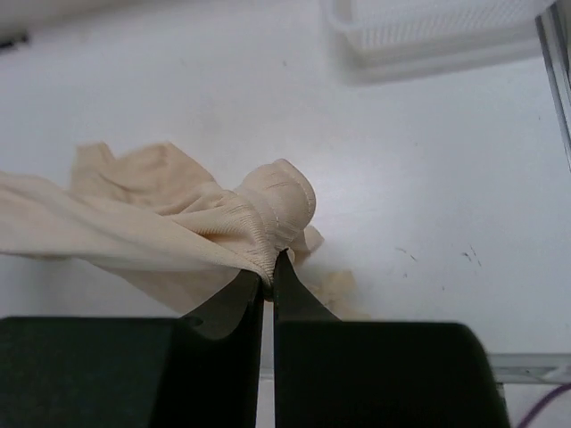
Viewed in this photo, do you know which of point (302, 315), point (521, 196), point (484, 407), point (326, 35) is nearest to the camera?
point (484, 407)

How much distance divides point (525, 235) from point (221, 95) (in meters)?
0.525

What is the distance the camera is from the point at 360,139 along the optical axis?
0.546 meters

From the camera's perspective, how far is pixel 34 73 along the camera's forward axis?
2.472 ft

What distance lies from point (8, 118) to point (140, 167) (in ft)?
1.230

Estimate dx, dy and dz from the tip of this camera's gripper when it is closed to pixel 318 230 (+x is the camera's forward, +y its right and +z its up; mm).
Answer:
(383, 55, 0)

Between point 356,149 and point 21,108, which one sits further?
point 21,108

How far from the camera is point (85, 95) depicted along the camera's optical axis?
70.5 centimetres

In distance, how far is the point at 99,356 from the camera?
31 millimetres

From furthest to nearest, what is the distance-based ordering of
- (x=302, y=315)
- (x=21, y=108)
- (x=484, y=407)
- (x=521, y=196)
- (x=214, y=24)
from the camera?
(x=21, y=108), (x=214, y=24), (x=521, y=196), (x=302, y=315), (x=484, y=407)

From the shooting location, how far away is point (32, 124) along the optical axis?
2.379 feet

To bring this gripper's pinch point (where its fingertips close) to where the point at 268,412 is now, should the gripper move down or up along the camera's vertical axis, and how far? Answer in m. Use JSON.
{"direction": "down", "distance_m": 0.023}

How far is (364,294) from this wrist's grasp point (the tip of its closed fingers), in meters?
0.379

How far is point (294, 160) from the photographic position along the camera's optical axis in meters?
0.565

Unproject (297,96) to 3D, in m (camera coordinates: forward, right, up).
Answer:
(0.588, 0.020, 0.207)

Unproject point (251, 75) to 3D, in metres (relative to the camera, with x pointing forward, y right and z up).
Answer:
(0.618, -0.061, 0.256)

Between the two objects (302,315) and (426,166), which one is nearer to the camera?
(302,315)

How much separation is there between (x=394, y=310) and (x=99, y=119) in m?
0.644

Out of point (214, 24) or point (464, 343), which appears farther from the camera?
point (214, 24)

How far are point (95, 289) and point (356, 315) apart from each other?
1.467ft

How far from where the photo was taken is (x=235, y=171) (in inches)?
23.10

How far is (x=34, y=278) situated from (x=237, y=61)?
55.1cm

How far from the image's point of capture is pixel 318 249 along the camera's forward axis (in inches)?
20.75

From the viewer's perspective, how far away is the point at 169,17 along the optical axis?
0.692 metres

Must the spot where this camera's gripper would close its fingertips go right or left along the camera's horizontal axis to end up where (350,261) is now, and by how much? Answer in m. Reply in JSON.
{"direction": "right", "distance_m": 0.101}

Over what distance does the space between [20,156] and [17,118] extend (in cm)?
9.4

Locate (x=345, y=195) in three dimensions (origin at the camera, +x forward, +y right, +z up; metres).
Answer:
(0.533, 0.091, 0.036)
